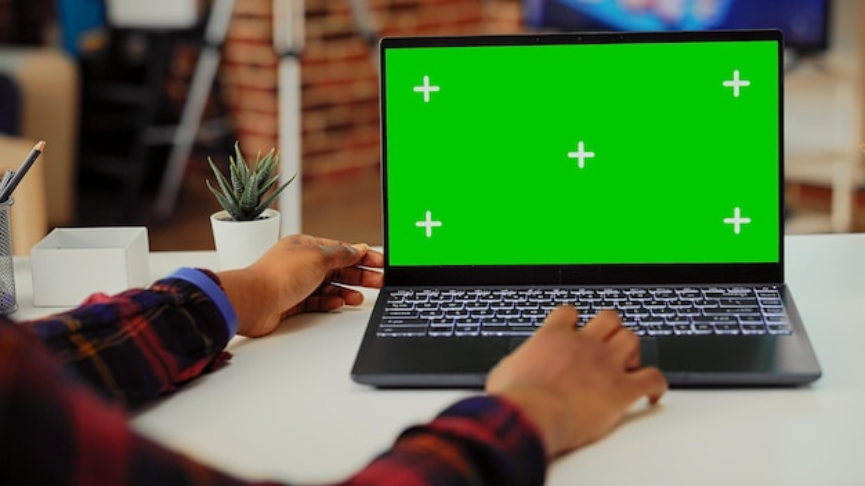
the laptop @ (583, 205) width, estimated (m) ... 0.3
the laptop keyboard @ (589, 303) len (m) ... 0.3
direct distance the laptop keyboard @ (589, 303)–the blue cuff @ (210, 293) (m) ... 0.3
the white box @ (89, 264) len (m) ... 0.1
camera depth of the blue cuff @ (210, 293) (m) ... 1.5
